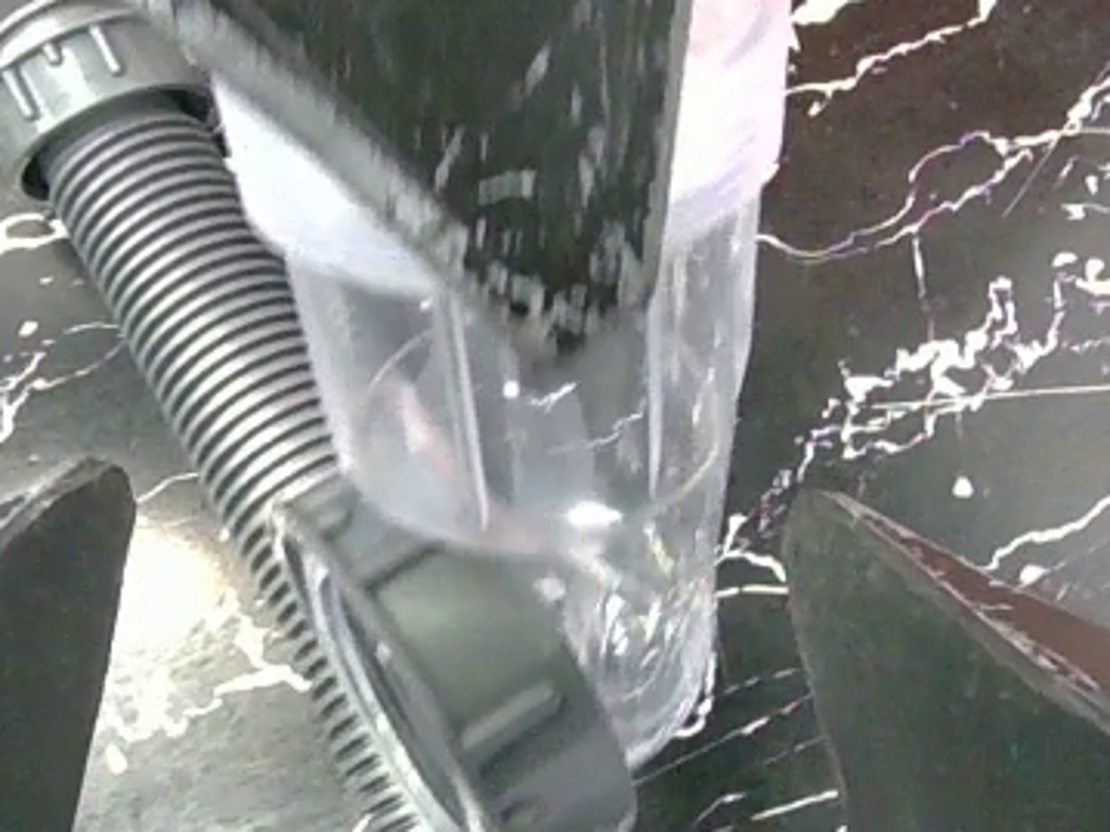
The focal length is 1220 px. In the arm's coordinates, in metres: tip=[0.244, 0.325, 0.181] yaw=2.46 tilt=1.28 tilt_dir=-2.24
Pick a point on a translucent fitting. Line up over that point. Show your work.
Translucent fitting: at (579, 465)
Where the gripper would land: (443, 514)
Error right in the picture ≈ 0.015 m
Error up in the picture ≈ -0.001 m
Picture right, in the arm's axes = (cos(yaw), sin(yaw)) = (cos(2.46), sin(2.46)) = (-0.777, 0.630)
Picture up, in the arm's axes = (-sin(yaw), cos(yaw)) = (-0.630, -0.777)
Move = error right × picture right + error up × picture up = 0.015 × (-0.777, 0.630) + (-0.001) × (-0.630, -0.777) = (-0.011, 0.010) m
Target = tip + move = (0.244, 0.325) + (-0.011, 0.010) = (0.233, 0.335) m
Distance to move = √((-0.011)² + 0.010²) = 0.015 m
Already lined up (within 0.02 m)? 0.015 < 0.02, so yes
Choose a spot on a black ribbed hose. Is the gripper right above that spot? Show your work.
Black ribbed hose: at (146, 196)
Where the gripper would land: (443, 514)
Error right in the picture ≈ -0.080 m
Error up in the picture ≈ 0.116 m
Picture right, in the arm's axes = (cos(yaw), sin(yaw)) = (cos(2.46), sin(2.46)) = (-0.777, 0.630)
Picture up, in the arm's axes = (-sin(yaw), cos(yaw)) = (-0.630, -0.777)
Move = error right × picture right + error up × picture up = -0.080 × (-0.777, 0.630) + 0.116 × (-0.630, -0.777) = (-0.011, -0.141) m
Target = tip + move = (0.244, 0.325) + (-0.011, -0.141) = (0.233, 0.184) m
Distance to move = √((-0.011)² + (-0.141)²) = 0.141 m
Lined up (within 0.02 m)? 0.141 ≥ 0.02, so no
